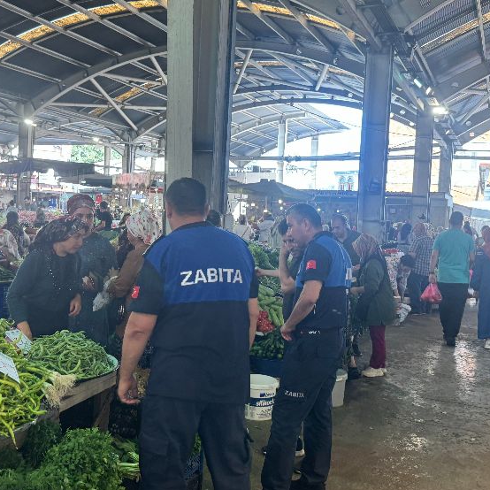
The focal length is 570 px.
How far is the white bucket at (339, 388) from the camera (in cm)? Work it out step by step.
Endpoints: (342, 368), (336, 407)
True span ≈ 38.8 cm
Span in pixels = √((342 - 336)² + (407 - 368)²) = 39 px
Distance = focal length × true span / span in pixels = 570 × 38.8 / 39 = 567.1 cm
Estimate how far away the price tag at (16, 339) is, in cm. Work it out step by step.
Endpoints: (6, 331), (30, 350)
True span ≈ 18.2 cm
Span in pixels = √((30 - 6)² + (350 - 331)²) = 31 px
Distance = focal length × true span / span in pixels = 570 × 18.2 / 31 = 334.6 cm
